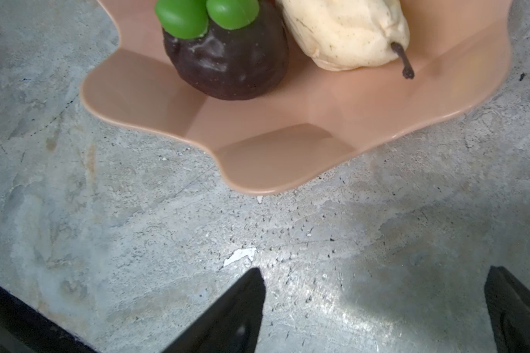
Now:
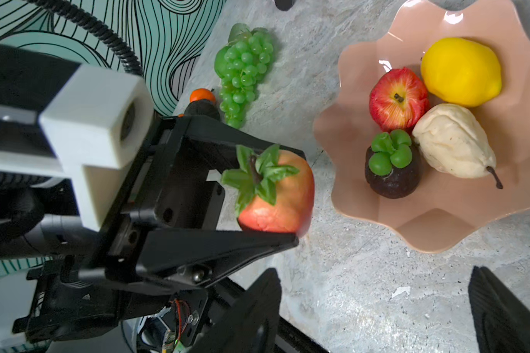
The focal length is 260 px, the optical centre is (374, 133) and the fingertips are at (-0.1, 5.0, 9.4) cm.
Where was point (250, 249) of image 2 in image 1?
out of view
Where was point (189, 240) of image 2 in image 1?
out of view
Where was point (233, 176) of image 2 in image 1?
out of view
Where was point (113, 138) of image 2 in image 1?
out of view
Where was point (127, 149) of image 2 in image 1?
out of view
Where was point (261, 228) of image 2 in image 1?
out of view
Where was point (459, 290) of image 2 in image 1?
[330, 251]
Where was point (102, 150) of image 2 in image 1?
out of view
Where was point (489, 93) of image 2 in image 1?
out of view
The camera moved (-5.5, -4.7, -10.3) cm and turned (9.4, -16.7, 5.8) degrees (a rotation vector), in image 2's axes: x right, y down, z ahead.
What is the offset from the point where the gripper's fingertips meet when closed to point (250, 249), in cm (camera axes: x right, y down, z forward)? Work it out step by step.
In image 1: out of view, so can't triangulate
Depth by eye ≈ 15.8 cm
Right of the camera ≈ -7.6 cm
Down from the camera ≈ 6.6 cm
From the fingertips = (right, down, depth) - fingertips = (-7.6, 6.6, 15.8) - (-0.1, 5.0, 9.4) = (-7.5, 1.6, 6.4) cm
Is that point where the fingertips would close? no
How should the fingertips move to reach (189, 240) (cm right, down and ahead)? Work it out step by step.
In image 1: out of view, so can't triangulate
Depth by eye ≈ 14.5 cm
Right of the camera ≈ -10.4 cm
Down from the camera ≈ 5.6 cm
From the fingertips = (right, down, depth) - fingertips = (-10.4, 5.6, 14.5) - (-0.1, 5.0, 9.4) = (-10.3, 0.6, 5.1) cm
Is that point where the fingertips would close? no
